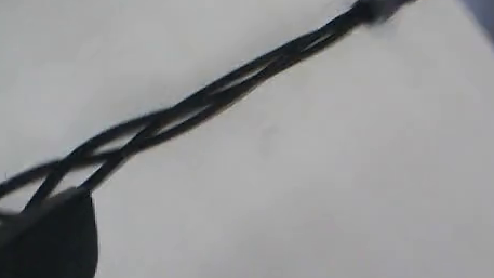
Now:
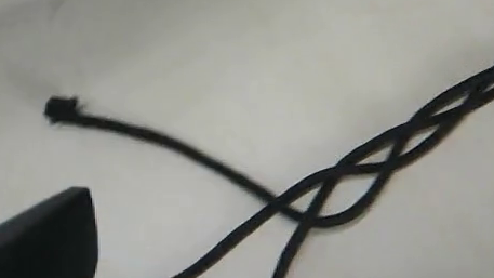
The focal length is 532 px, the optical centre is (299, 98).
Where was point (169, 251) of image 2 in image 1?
out of view
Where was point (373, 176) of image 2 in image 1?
hidden
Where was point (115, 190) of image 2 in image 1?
out of view
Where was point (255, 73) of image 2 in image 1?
out of view
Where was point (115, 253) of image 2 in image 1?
out of view
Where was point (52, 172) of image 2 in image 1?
out of view
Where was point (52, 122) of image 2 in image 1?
out of view
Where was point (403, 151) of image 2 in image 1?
hidden
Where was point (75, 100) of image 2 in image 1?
out of view
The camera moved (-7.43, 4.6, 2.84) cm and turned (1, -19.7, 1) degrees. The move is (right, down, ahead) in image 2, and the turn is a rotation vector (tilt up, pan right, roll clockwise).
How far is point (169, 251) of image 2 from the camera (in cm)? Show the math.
Same point in image 1: out of view, so can't triangulate
Estimated depth ~ 29.1 cm
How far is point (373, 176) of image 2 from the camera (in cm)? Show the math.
Same point in image 1: hidden, so can't triangulate
Estimated depth ~ 32.2 cm
